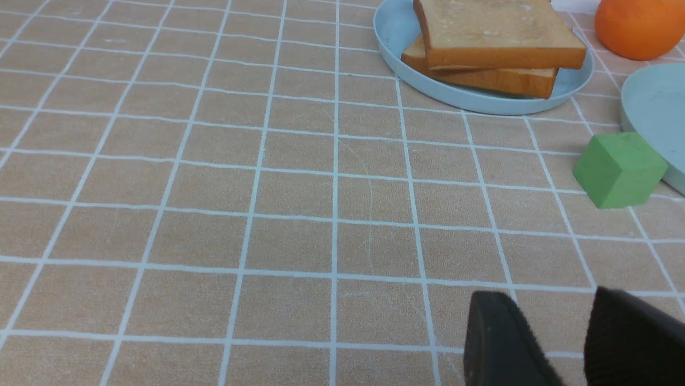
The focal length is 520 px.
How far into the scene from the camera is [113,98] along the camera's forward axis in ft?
1.188

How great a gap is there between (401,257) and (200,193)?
0.124m

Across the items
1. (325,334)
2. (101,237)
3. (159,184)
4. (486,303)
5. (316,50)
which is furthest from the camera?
(316,50)

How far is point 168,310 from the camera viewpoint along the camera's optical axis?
25.3cm

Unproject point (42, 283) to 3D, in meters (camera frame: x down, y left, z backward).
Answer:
(0.044, 0.146, -0.256)

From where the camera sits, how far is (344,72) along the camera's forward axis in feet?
1.372

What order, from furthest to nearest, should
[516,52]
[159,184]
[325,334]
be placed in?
[516,52]
[159,184]
[325,334]

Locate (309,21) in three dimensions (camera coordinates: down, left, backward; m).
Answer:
(-0.154, 0.030, -0.471)

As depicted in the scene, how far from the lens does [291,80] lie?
0.402 m

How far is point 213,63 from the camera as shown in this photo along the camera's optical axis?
1.338 ft

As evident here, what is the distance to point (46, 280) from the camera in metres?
0.258

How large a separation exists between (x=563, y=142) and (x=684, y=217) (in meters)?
0.093

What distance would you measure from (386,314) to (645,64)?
38.6cm

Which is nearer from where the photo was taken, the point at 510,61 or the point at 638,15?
the point at 510,61

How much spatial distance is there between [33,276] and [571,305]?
27.8cm

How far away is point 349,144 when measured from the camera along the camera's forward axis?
14.03 inches

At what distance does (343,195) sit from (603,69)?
30.1 centimetres

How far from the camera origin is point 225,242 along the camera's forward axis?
0.286m

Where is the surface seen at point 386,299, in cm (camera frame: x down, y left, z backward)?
(5.6, -2.3, -27.1)

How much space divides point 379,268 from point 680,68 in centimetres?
35.1

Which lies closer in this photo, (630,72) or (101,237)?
(101,237)

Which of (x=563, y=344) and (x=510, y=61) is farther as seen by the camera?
(x=510, y=61)

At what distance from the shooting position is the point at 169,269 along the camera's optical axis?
270 millimetres
